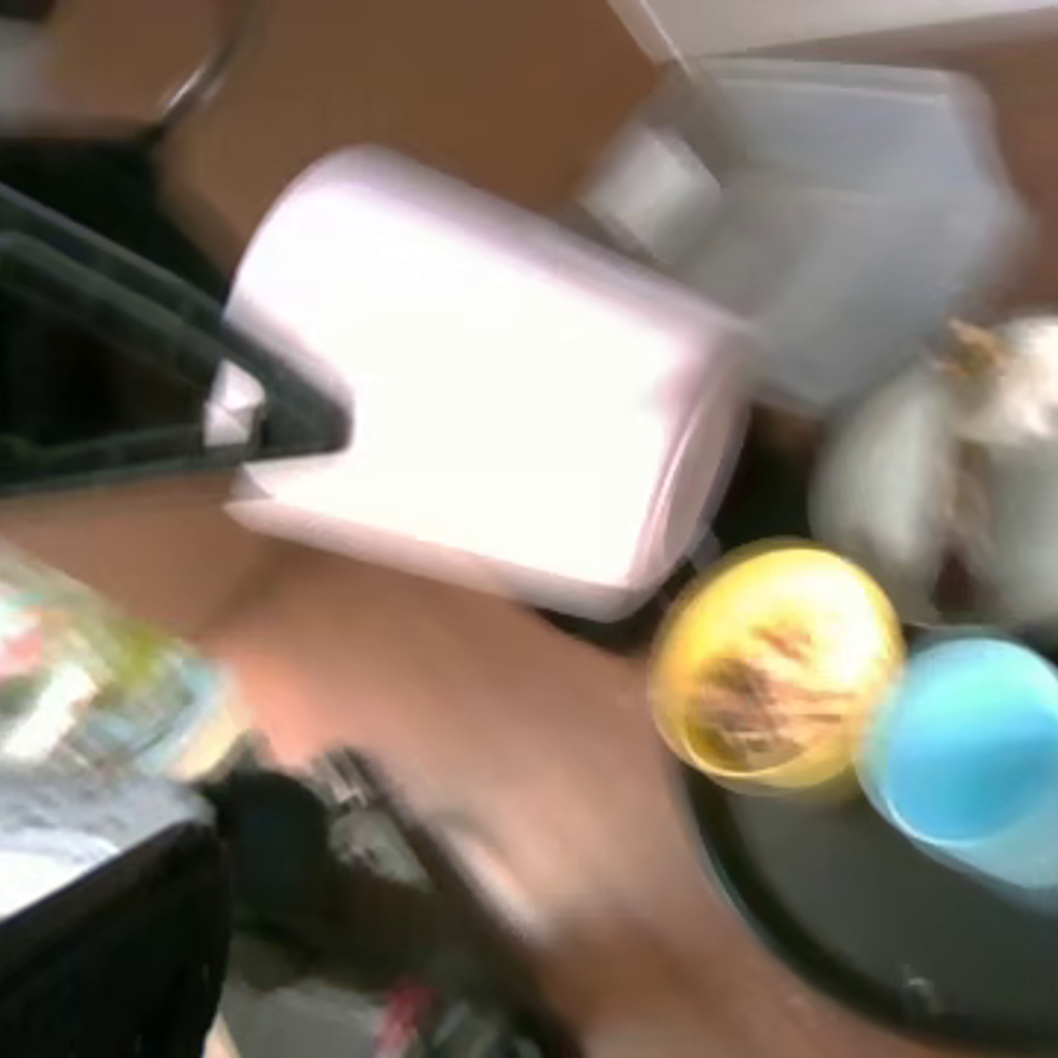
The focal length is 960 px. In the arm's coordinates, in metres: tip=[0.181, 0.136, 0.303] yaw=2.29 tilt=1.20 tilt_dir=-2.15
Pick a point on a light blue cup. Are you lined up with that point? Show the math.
Light blue cup: pixel (988, 783)
Spot straight below the gripper: right of the picture
Error right in the picture ≈ -0.023 m
Error up in the picture ≈ 0.108 m
Picture right, in the arm's axes = (cos(yaw), sin(yaw)) = (cos(2.29), sin(2.29)) = (-0.659, 0.752)
Picture up, in the arm's axes = (-sin(yaw), cos(yaw)) = (-0.752, -0.659)
Move = error right × picture right + error up × picture up = -0.023 × (-0.659, 0.752) + 0.108 × (-0.752, -0.659) = (-0.066, -0.088) m
Target = tip + move = (0.181, 0.136) + (-0.066, -0.088) = (0.115, 0.048) m
Length of the move = √((-0.066)² + (-0.088)²) = 0.110 m
Lined up (within 0.02 m)? 0.110 ≥ 0.02, so no
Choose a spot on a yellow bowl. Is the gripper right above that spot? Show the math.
Yellow bowl: pixel (780, 577)
Spot straight below the gripper: right of the picture
Error right in the picture ≈ -0.115 m
Error up in the picture ≈ 0.263 m
Picture right, in the arm's axes = (cos(yaw), sin(yaw)) = (cos(2.29), sin(2.29)) = (-0.659, 0.752)
Picture up, in the arm's axes = (-sin(yaw), cos(yaw)) = (-0.752, -0.659)
Move = error right × picture right + error up × picture up = -0.115 × (-0.659, 0.752) + 0.263 × (-0.752, -0.659) = (-0.122, -0.260) m
Target = tip + move = (0.181, 0.136) + (-0.122, -0.260) = (0.059, -0.124) m
Length of the move = √((-0.122)² + (-0.260)²) = 0.287 m
Lined up (within 0.02 m)? 0.287 ≥ 0.02, so no
